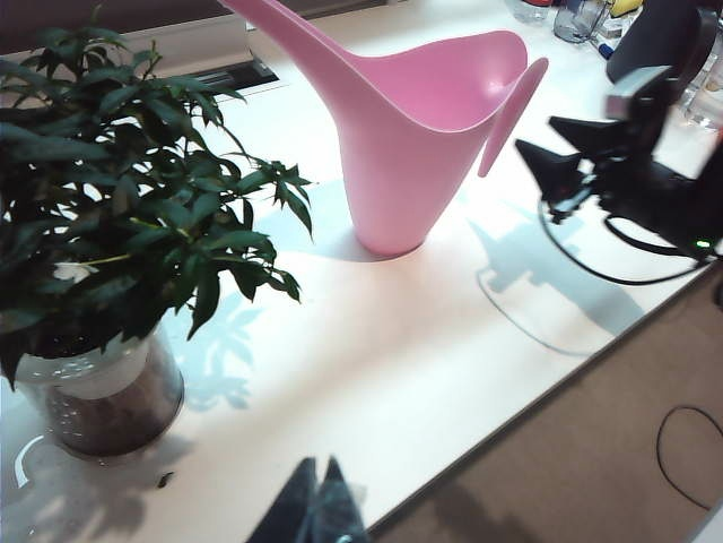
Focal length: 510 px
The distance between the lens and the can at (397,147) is 436 millimetres.
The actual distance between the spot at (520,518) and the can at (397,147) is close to 1038 millimetres.
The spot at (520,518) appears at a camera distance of 1169 millimetres.
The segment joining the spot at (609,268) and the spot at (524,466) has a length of 793 millimetres.
